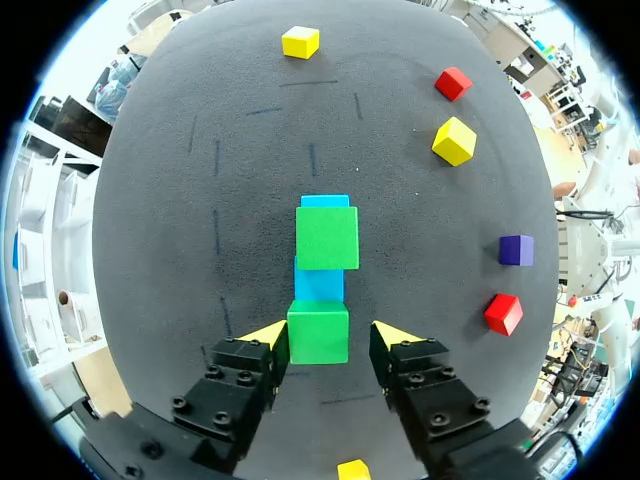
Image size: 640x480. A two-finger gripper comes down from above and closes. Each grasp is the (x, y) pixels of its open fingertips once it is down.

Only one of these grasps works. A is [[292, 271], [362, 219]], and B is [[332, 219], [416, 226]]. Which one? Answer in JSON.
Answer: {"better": "A", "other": "finger_hits_object"}

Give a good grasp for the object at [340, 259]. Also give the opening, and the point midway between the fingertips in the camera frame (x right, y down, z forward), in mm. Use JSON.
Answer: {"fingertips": [[284, 241], [365, 241]], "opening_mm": 51, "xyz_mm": [-3, -2, 130]}

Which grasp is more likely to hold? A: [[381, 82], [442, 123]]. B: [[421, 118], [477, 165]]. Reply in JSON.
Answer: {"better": "B", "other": "finger_hits_object"}

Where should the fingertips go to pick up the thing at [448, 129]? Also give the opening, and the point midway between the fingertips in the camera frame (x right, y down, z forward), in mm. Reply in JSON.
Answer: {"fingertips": [[428, 129], [469, 161]], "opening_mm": 53, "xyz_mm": [116, -96, 163]}

